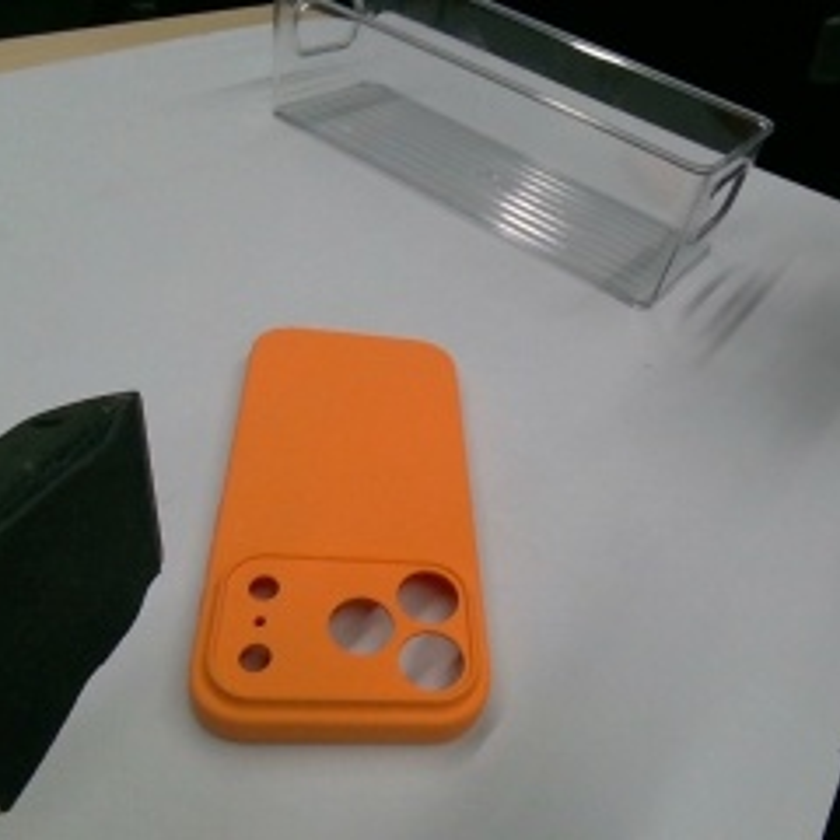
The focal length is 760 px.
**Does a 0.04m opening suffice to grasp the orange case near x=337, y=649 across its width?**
No.

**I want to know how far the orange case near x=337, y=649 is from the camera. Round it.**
0.19m.

